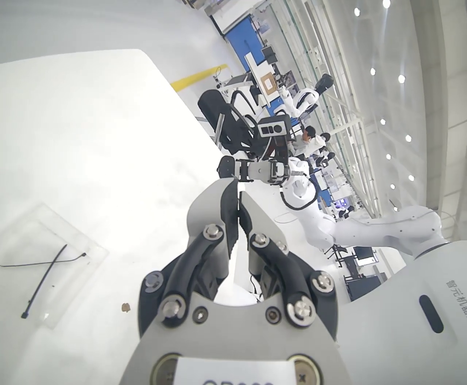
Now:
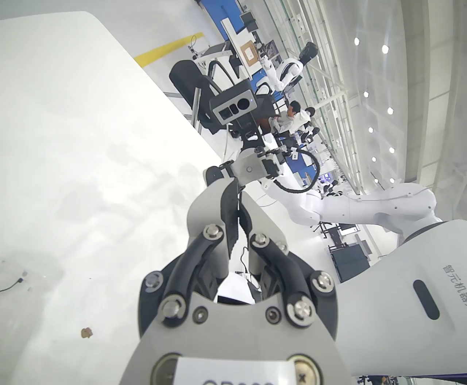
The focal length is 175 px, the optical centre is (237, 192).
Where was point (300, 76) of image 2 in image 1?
[315, 104]
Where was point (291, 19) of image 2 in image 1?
[309, 52]
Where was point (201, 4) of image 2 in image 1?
[227, 39]
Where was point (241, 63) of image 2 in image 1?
[261, 92]
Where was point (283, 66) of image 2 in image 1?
[300, 95]
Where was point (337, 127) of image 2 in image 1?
[353, 152]
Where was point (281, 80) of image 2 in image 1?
[297, 108]
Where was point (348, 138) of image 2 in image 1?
[365, 164]
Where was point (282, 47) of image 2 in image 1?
[299, 77]
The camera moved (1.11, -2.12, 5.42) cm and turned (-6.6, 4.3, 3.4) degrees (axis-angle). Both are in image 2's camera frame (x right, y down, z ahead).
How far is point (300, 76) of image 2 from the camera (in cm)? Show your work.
Same point in image 1: (315, 104)
Lens distortion: small
Without the rotation = (315, 104) rotated by (6.6, -4.3, -3.4) degrees = (298, 76)
Disparity in x = 298 − 300 = -2 px, too small to triangulate
Depth by eye ≈ 222.8 cm
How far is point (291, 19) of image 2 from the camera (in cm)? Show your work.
Same point in image 1: (309, 52)
Lens distortion: too large to triangulate
Depth by eye ≈ 429.9 cm
